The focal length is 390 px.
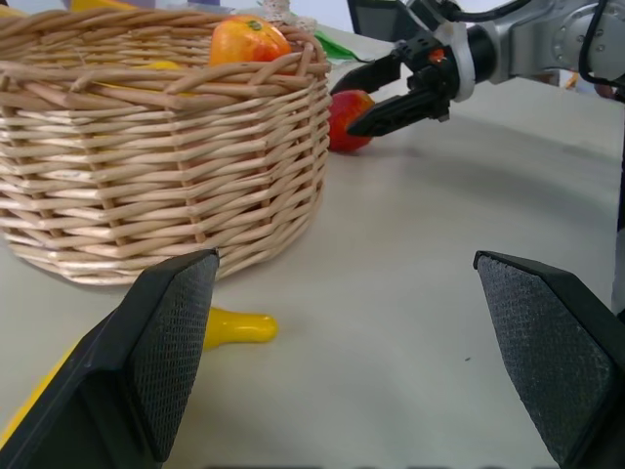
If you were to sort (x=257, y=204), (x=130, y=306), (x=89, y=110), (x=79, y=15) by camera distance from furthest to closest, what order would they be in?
1. (x=79, y=15)
2. (x=257, y=204)
3. (x=89, y=110)
4. (x=130, y=306)

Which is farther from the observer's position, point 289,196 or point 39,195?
point 289,196

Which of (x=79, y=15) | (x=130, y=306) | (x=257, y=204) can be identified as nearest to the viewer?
(x=130, y=306)

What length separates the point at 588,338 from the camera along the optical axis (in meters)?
0.062

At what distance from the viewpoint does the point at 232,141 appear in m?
0.167

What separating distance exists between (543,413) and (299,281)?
0.507 feet

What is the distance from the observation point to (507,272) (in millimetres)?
89

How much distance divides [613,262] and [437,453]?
210 mm

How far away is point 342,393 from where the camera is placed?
0.552ft

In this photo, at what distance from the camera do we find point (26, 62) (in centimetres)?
22.8

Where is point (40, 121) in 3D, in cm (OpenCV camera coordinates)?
(-10.2, -4.4, 14.3)

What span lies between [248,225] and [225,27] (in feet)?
0.379

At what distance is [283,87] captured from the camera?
17.5cm

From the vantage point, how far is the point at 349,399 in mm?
166

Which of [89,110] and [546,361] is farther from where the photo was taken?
[89,110]

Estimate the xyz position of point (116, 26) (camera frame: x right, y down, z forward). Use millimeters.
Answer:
(-137, -148, 265)

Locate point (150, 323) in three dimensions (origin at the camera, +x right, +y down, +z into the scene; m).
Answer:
(-0.027, 0.015, 0.065)

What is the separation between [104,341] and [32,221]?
14.5cm

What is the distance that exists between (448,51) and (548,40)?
74 mm

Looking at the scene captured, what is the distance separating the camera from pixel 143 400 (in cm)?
6.2

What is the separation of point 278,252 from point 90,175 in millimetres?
101

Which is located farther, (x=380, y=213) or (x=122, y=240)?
(x=380, y=213)

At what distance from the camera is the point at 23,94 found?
139 millimetres
